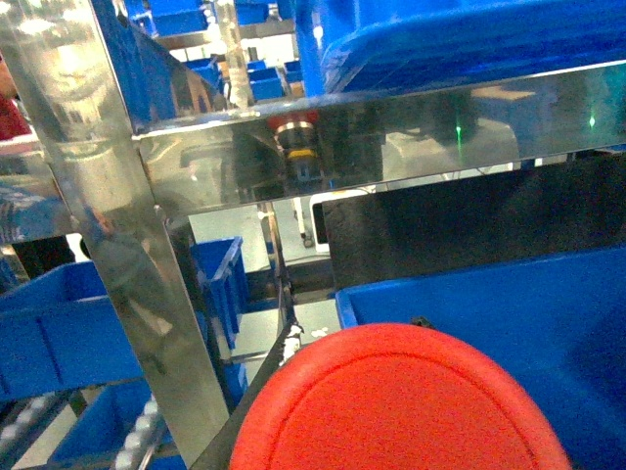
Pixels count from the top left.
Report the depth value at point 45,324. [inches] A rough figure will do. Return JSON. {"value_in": 27}
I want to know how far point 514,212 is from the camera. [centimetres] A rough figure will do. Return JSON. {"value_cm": 50}
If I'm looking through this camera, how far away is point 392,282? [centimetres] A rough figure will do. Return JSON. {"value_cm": 51}
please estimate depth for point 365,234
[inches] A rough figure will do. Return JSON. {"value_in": 20}
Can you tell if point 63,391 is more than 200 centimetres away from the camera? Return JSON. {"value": false}
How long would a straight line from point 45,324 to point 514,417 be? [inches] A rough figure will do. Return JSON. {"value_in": 32}
